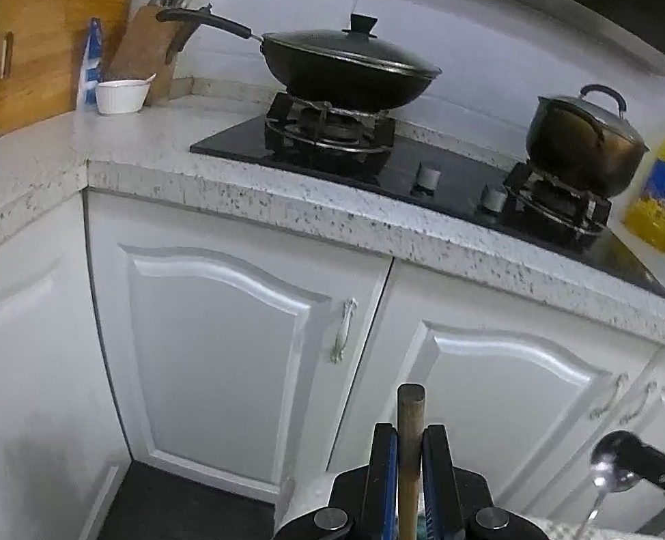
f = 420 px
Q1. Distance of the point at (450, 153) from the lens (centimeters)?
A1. Its depth is about 89.9 cm.

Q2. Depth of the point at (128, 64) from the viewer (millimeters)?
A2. About 741 mm.

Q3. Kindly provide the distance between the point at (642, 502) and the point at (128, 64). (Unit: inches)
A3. approx 61.0 in

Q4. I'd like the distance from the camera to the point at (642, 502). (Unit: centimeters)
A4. It's about 69.8 cm away.

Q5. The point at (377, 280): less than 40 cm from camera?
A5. No

